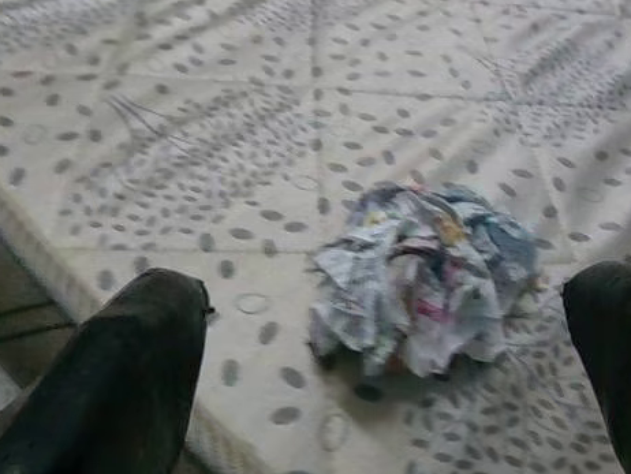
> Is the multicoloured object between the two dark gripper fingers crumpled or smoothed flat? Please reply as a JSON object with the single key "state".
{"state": "crumpled"}
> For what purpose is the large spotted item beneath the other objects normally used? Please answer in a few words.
Covering a surface
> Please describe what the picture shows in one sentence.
Two dark gripper fingers are positioned on either side of a crumpled, multicoloured wad that resembles printed paper, which rests on a pale fabric covering with grey oval spots.
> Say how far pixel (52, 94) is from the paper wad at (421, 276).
~7.4 inches.
